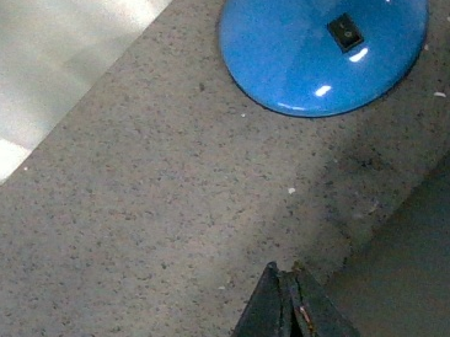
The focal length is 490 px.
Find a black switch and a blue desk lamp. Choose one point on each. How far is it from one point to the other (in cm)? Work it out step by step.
Black switch: pixel (347, 35), depth ~ 30.2 cm
Blue desk lamp: pixel (325, 22), depth ~ 31.4 cm
Offset across the image ~ 1.6 cm
Depth offset = 31.4 - 30.2 = 1.2 cm
Total distance = sqrt(offset across the image**2 + depth offset**2) = sqrt(1.6**2 + 1.2**2) = 2.0 cm
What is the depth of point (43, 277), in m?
0.348
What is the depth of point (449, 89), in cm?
30.4
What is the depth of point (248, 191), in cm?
32.2
